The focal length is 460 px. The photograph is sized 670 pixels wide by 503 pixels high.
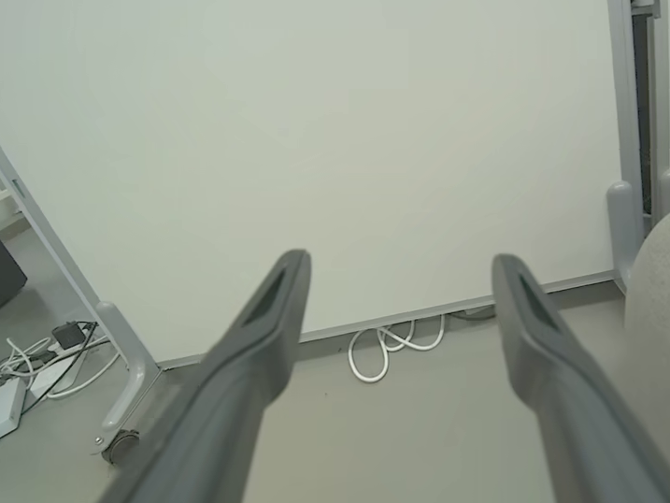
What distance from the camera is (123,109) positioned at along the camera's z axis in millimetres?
758

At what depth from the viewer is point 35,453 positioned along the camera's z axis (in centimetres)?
105.2

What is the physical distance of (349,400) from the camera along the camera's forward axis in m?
0.830

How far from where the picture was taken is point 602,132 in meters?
0.630

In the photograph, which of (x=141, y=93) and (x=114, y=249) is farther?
(x=114, y=249)

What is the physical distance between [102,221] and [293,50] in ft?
1.540

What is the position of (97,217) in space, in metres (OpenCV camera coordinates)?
(-0.414, -0.061, 0.869)

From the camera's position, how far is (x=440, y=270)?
0.796 meters

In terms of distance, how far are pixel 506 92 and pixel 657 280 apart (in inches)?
14.46

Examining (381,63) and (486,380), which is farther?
(486,380)

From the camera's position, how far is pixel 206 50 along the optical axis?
68.8 centimetres

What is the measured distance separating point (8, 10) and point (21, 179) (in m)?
0.274

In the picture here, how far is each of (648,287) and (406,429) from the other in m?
0.459

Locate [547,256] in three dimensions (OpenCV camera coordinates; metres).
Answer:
(0.364, 0.009, 0.746)

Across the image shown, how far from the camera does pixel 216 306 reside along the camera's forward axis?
3.028 feet

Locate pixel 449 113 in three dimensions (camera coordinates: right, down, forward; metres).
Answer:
(0.168, -0.206, 0.661)

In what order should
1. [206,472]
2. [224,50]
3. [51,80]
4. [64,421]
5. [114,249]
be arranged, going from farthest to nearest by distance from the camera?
[64,421]
[114,249]
[51,80]
[224,50]
[206,472]

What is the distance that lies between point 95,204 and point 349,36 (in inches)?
20.83

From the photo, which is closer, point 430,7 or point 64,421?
point 430,7

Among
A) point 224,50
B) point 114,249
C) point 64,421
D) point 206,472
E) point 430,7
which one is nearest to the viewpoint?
point 206,472

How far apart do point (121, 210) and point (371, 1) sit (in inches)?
21.62

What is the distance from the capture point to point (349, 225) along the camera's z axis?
0.785 m

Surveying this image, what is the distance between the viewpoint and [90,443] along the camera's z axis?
1.006 m
